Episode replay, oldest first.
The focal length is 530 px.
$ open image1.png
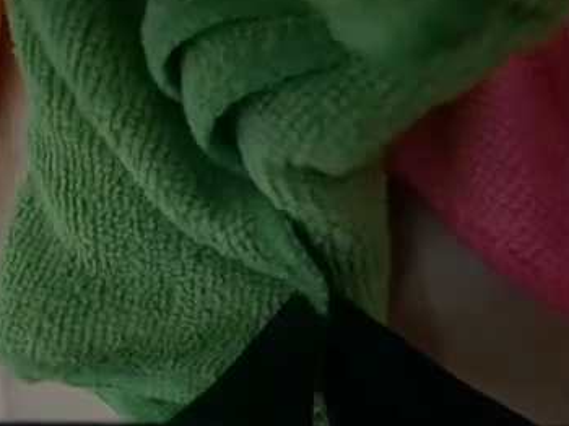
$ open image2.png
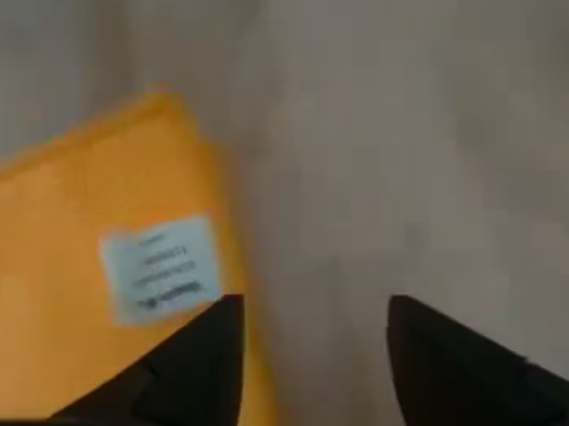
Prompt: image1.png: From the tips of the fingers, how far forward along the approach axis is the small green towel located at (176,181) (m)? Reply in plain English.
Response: The forward offset of the small green towel located at (176,181) from the gripper's fingertips along the gripper's axis is 0.007 m.

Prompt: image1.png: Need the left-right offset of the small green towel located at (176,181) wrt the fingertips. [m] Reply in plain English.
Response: Compared with the fingertips, the small green towel located at (176,181) sits off to the side by 0.031 m left.

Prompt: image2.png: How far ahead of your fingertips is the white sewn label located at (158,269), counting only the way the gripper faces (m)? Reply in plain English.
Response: The axial distance from the jaws to the white sewn label located at (158,269) is 0.029 m.

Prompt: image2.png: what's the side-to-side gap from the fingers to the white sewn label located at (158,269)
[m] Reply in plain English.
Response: Taken left-right from the claw, the white sewn label located at (158,269) is located 0.041 m left.

